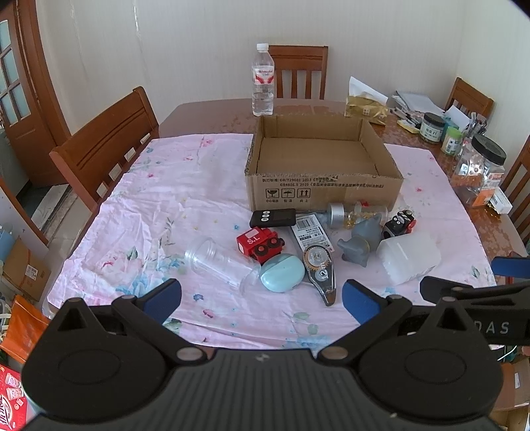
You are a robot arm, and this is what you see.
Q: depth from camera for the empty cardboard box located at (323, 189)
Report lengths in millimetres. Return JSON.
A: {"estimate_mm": 366}
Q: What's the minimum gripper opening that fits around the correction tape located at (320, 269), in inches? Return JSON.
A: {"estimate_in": 1.4}
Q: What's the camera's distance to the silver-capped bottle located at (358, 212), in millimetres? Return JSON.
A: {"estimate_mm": 349}
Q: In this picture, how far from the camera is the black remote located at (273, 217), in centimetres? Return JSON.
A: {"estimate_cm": 37.7}
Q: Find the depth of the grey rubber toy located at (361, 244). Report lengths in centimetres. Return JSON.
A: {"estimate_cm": 31.0}
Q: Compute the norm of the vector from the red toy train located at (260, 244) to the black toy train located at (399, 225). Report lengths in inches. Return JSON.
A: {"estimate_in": 8.1}
